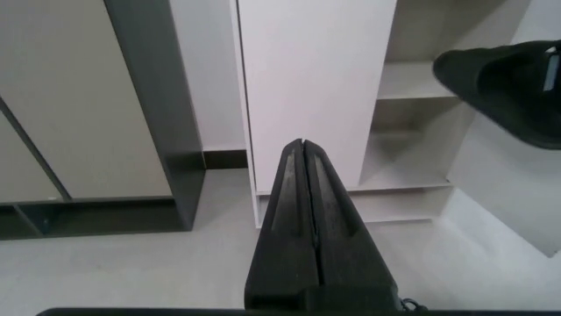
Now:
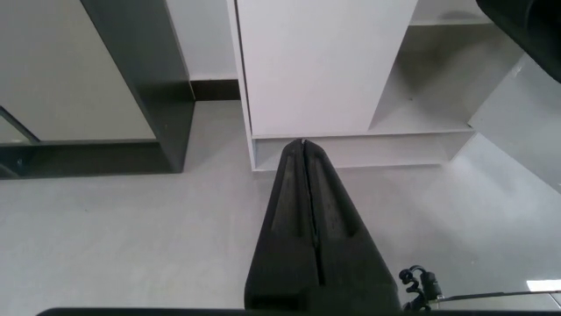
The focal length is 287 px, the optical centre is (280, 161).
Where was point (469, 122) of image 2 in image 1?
[447, 177]
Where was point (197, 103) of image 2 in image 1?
[208, 171]
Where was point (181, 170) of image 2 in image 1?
[191, 229]
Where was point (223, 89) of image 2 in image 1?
[231, 159]
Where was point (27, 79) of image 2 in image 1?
[77, 144]
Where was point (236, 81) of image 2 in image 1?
[242, 152]
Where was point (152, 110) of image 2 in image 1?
[171, 170]
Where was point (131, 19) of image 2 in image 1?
[163, 100]
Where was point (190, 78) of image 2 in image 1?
[203, 149]
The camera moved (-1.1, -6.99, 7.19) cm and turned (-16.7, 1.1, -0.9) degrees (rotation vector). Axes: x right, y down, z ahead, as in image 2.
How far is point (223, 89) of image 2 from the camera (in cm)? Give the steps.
Match in image 1: (231, 159)
Lens distortion: small
With the camera's turn undone = (231, 159) rotated by (16.7, -1.1, 0.9) degrees = (224, 72)
Shift in y = 72 - 89 = -17 px
Pixels from centre = 72 - 161 = -89 px
Depth = (focal length × move down - pixels from centre × move ahead) / shift = (287 × (-6.99) - (-89) × 7.19) / (-17) = (-2006.13 - (-639.91)) / (-17) = -1366.22 / (-17) = 80.4 cm
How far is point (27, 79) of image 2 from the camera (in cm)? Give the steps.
Match in image 1: (77, 144)
Lens distortion: small
With the camera's turn undone = (77, 144) rotated by (16.7, -1.1, 0.9) degrees = (56, 51)
Shift in x = 56 - 27 = 29 px
Pixels from centre = 56 - 280 = -224 px
Depth = (focal length × move right - pixels from centre × move ahead) / shift = (287 × (-1.1) - (-224) × 7.19) / 29 = (-315.7 - (-1610.56)) / 29 = 1294.86 / 29 = 44.7 cm
